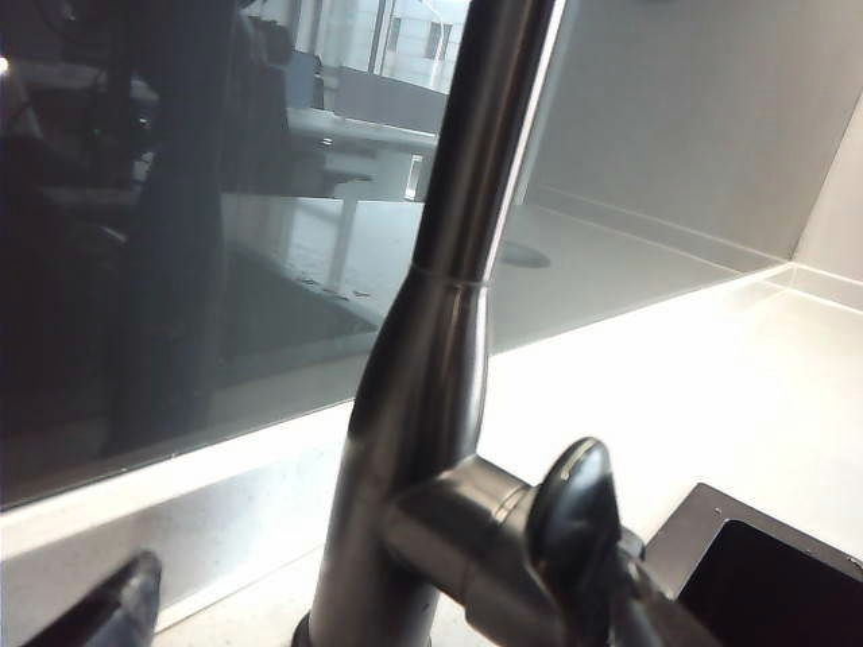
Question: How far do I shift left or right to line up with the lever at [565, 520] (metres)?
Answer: right 0.028

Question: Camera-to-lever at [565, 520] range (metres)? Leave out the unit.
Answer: 0.093

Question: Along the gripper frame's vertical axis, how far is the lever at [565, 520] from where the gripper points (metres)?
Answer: up 0.008

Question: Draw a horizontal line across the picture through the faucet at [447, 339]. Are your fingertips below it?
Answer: yes

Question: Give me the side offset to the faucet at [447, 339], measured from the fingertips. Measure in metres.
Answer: right 0.010

